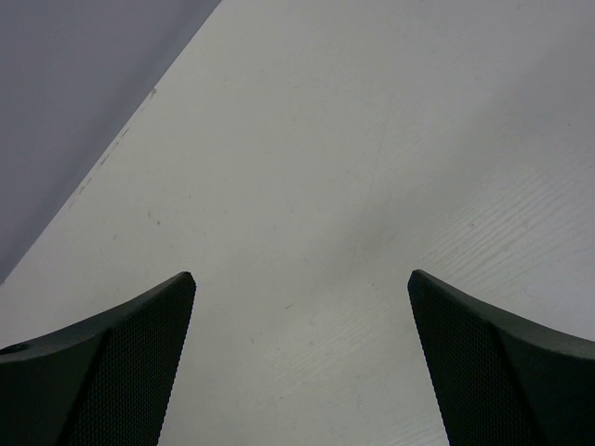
Not the pixel distance, the real one: how far is point (181, 139) from point (500, 391)? (Unit: millimetres)
Answer:
521
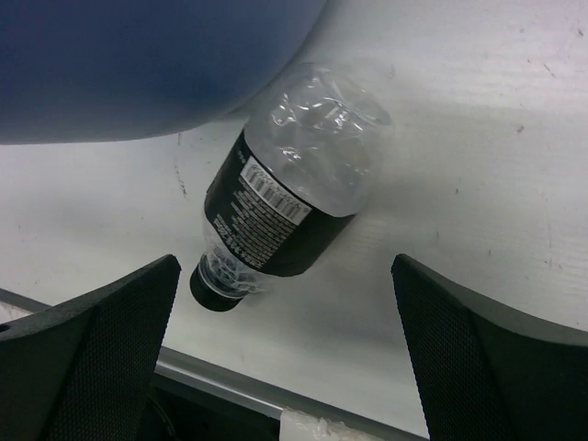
Not the pixel distance, the real one: how far is point (503, 238) from point (225, 84)? (Unit: millimetres)
Answer:
137
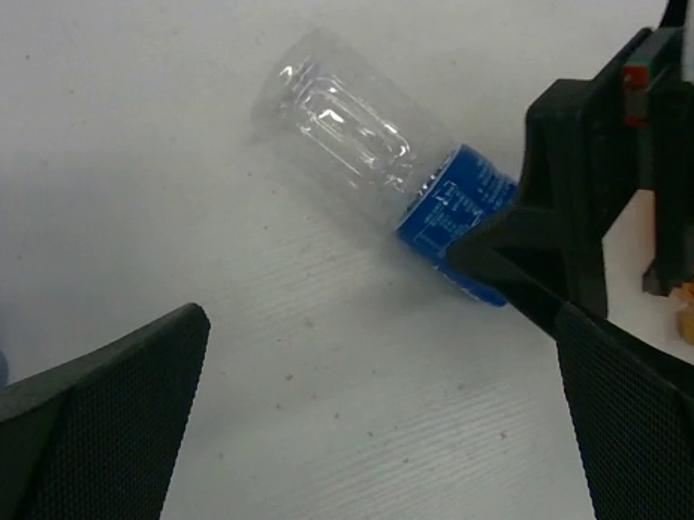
Not the pixel distance, the real one: how far is point (534, 78) from point (676, 362)? (Unit: millimetres)
Answer:
303
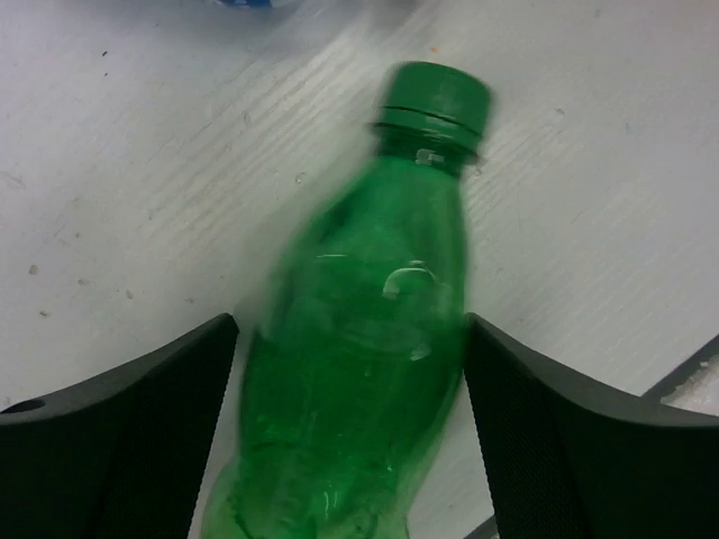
Not the pixel distance, the real one: how far is point (18, 456) from point (544, 249)? (Unit: millimetres)
Answer:
150
